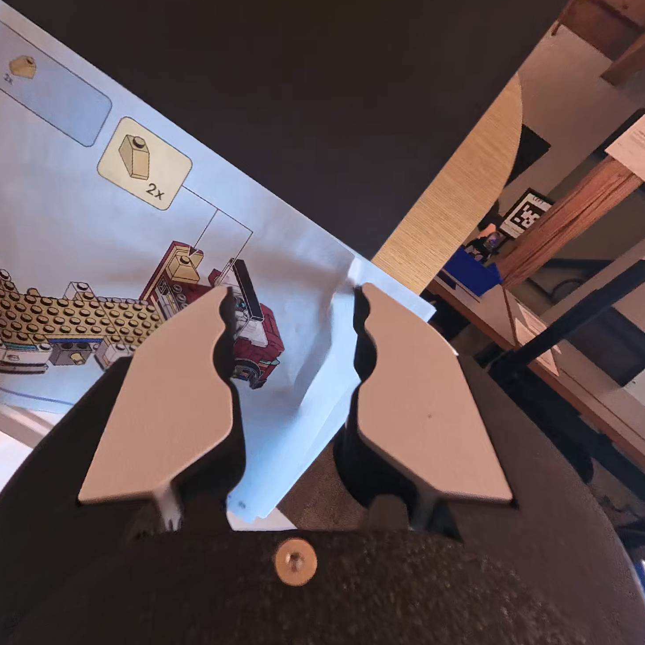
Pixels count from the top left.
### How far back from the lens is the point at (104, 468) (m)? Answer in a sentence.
It's about 0.063 m away.

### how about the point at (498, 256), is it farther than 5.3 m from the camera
no

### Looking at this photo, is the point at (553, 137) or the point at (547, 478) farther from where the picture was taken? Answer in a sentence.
My answer is the point at (553, 137).

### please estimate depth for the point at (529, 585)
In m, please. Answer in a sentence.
The depth is 0.054 m.

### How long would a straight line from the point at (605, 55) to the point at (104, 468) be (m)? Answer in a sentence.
I'd say 6.506 m.

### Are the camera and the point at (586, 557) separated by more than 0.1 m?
no

